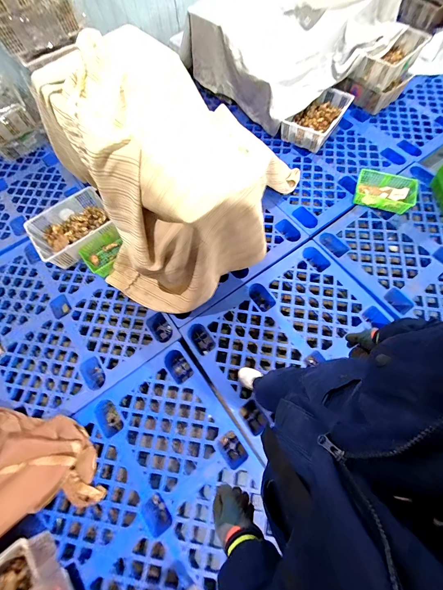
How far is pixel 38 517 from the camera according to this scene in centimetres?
108.8

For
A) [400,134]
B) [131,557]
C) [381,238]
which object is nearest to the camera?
[131,557]

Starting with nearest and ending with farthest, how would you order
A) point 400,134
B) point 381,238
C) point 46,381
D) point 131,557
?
point 131,557 < point 46,381 < point 381,238 < point 400,134

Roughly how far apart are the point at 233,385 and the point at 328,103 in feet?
6.040

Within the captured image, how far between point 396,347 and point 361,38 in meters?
2.116

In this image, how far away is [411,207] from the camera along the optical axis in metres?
1.447

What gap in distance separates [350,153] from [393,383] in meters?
1.890

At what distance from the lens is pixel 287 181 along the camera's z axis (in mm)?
1566

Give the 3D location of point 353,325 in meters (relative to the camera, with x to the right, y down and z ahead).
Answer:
(0.704, 0.165, 1.330)

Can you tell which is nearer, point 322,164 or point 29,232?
point 29,232

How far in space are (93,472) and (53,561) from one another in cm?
32.5

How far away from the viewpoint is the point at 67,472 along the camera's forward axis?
3.636 feet

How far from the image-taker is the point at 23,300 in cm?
151.0

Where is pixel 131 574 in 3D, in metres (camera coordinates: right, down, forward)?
(-0.368, 1.142, 1.014)

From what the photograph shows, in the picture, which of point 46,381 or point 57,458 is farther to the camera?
point 46,381

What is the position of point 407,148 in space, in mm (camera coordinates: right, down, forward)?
(1208, -948, 1610)

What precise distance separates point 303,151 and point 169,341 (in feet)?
5.043

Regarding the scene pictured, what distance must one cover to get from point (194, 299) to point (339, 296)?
833 mm

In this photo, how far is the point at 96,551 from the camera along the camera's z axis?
41.97 inches

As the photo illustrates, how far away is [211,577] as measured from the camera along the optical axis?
3.267 ft

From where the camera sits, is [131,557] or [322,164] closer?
[131,557]

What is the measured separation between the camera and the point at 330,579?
0.569 feet

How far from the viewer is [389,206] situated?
4.815 ft
